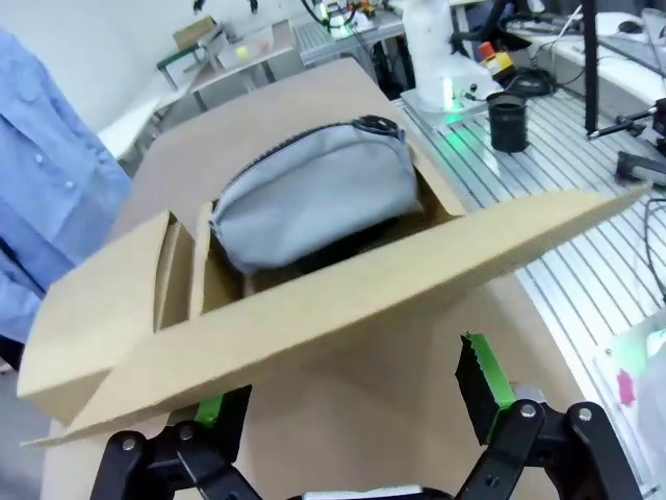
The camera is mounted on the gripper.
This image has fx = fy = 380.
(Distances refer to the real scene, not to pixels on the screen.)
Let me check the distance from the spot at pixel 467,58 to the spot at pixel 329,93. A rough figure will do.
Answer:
approximately 35 cm
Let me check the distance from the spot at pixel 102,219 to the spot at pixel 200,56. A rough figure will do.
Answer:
approximately 176 cm
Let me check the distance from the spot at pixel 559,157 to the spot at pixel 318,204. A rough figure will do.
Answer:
approximately 54 cm
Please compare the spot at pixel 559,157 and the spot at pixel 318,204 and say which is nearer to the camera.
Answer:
the spot at pixel 318,204
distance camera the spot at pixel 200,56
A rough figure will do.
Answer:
approximately 197 cm
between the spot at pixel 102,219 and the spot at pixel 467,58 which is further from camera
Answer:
the spot at pixel 467,58
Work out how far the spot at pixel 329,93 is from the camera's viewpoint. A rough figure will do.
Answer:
approximately 76 cm
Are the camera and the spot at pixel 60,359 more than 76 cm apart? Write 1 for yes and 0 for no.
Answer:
0
